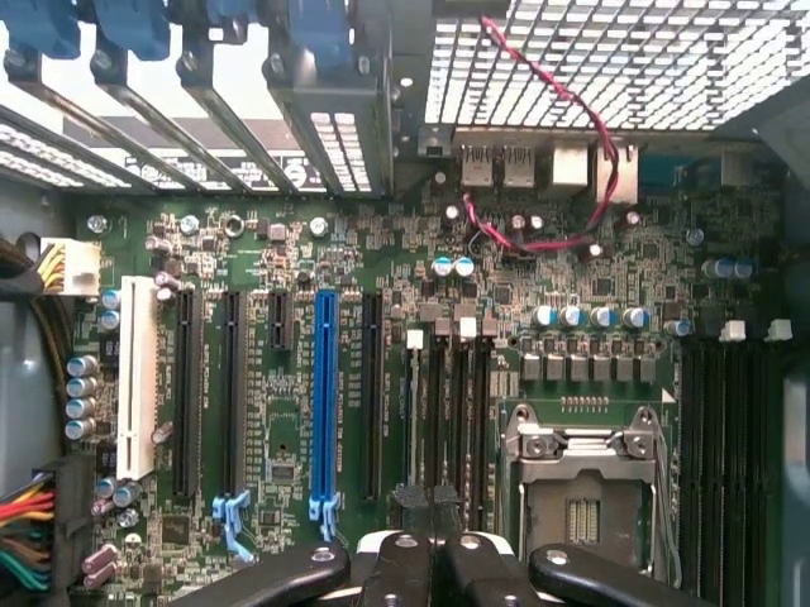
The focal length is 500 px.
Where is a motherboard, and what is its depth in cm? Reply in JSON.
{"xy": [310, 359], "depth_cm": 22.6}
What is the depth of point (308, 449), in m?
0.226
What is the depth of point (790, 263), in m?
0.224
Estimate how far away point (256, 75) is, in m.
0.120
